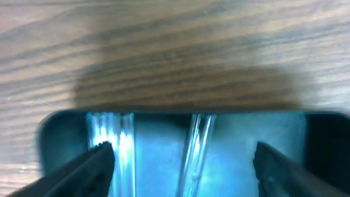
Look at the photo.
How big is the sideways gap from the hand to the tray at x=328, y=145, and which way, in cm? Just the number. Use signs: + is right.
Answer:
9.6
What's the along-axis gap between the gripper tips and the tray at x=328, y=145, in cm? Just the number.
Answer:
2.7
